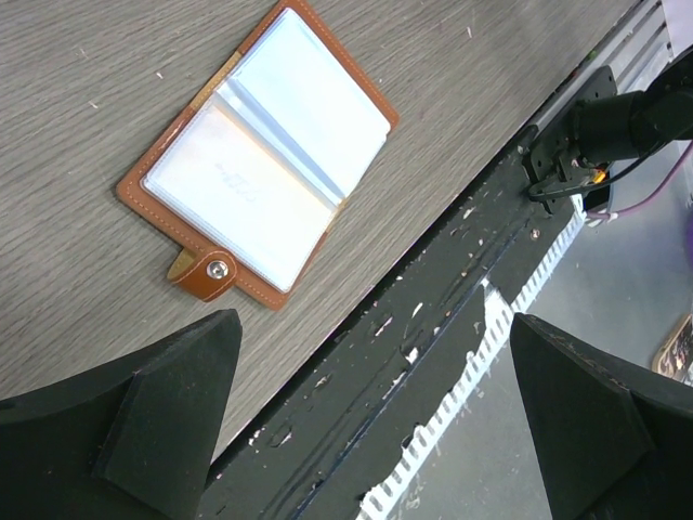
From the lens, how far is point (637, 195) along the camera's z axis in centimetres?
56.3

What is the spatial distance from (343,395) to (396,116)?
192 millimetres

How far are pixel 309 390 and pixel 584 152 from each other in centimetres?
35.2

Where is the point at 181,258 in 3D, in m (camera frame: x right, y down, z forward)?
(-0.083, -0.001, 0.242)

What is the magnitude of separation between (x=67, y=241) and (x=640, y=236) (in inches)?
24.19

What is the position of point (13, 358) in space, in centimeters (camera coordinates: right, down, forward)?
(-14.0, 4.1, 20.6)

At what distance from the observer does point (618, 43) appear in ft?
1.74

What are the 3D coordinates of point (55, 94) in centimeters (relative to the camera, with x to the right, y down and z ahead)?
(-12.6, -7.2, 21.3)

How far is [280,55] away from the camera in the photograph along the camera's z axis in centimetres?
26.6

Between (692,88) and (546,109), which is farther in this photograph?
(546,109)

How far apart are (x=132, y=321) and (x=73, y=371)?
0.105 ft

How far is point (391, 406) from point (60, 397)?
272mm

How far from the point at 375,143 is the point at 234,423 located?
0.19 metres

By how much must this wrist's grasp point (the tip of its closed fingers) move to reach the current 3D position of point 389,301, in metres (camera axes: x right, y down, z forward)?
(0.022, 0.011, 0.180)

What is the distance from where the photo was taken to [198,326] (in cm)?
12.6

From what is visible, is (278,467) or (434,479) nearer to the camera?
(278,467)

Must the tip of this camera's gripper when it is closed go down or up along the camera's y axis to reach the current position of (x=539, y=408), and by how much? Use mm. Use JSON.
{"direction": "down", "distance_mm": 20}

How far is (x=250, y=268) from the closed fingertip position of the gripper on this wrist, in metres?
0.12

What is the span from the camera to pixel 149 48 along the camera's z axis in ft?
0.77

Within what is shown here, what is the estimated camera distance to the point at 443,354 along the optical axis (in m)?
0.36

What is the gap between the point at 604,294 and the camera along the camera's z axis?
0.52m

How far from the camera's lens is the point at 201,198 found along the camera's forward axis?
240 millimetres

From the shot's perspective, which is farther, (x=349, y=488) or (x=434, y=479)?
(x=434, y=479)

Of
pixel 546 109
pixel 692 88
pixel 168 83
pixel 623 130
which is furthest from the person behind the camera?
pixel 546 109

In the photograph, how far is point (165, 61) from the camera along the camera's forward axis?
0.24m

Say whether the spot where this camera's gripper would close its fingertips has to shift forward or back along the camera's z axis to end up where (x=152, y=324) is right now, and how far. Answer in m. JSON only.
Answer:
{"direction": "forward", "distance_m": 0.089}

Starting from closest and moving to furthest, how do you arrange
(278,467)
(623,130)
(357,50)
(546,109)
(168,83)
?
1. (168,83)
2. (278,467)
3. (357,50)
4. (623,130)
5. (546,109)
